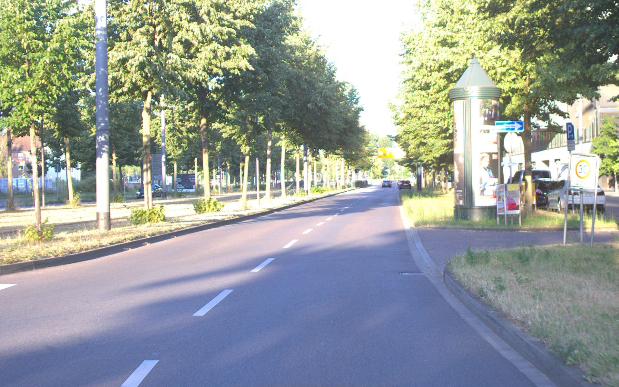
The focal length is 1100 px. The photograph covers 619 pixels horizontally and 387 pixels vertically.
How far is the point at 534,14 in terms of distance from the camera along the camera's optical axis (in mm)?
20981

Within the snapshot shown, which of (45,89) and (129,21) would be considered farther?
(129,21)

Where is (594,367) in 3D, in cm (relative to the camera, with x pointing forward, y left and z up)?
(776, -202, -124)

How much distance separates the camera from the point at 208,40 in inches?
1227

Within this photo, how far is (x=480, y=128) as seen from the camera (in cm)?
3569

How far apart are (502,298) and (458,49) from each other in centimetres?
2682

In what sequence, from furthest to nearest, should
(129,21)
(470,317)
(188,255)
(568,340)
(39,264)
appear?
(129,21)
(188,255)
(39,264)
(470,317)
(568,340)

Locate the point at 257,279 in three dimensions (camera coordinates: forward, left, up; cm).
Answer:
(1676, 76, -135)

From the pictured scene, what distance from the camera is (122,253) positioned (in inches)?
858

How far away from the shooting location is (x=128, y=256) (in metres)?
21.0

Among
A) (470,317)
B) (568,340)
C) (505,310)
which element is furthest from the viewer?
(470,317)

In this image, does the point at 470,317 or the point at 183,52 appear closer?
the point at 470,317

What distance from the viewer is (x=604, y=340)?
29.1 feet

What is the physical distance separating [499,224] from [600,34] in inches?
501

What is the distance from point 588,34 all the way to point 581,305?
9.39 meters

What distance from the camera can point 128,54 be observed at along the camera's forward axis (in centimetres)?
3048

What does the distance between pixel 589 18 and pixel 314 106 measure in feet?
131

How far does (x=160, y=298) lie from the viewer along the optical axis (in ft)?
45.6

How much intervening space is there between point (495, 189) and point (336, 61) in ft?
122

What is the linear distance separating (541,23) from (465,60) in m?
15.4

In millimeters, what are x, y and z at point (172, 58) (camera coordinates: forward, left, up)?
(31508, 3836, 3709)

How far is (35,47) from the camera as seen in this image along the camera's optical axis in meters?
22.0

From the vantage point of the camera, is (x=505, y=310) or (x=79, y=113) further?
(x=79, y=113)
